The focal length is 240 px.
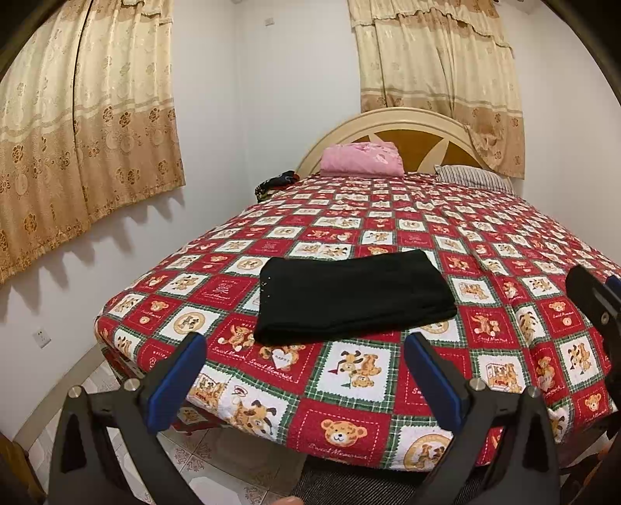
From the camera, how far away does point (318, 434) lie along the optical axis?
181 millimetres

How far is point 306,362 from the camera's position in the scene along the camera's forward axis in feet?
0.841

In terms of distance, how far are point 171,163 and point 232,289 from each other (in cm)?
113.5

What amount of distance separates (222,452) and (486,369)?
0.923 meters

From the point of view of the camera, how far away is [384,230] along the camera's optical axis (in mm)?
587

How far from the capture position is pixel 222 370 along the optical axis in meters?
0.251

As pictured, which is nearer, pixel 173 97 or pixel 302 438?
pixel 302 438

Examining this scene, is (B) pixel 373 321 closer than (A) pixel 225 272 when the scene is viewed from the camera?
Yes

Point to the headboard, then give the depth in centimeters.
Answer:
(407,128), 137.2 centimeters

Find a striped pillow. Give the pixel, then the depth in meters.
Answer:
(473,178), 1.150 meters

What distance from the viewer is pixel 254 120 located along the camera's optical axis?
177.8 cm

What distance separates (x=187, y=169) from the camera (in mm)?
1304

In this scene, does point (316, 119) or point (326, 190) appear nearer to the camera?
point (326, 190)

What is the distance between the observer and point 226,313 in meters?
0.345

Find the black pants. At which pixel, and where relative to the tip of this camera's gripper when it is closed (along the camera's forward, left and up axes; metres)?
(351, 297), offset (0.183, -0.063, -0.007)

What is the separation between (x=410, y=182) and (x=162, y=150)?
1383 mm

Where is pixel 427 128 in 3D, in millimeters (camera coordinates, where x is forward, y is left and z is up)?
(1316, -865, 962)

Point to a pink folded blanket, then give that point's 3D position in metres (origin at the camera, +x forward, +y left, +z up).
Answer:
[361, 159], at (1.325, -0.346, 0.643)

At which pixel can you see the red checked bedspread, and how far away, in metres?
(388, 217), 0.665 metres

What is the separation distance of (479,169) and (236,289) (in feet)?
5.331

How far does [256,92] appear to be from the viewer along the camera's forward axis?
1668 mm

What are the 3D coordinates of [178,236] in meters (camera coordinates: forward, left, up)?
(1.341, 0.782, 0.181)
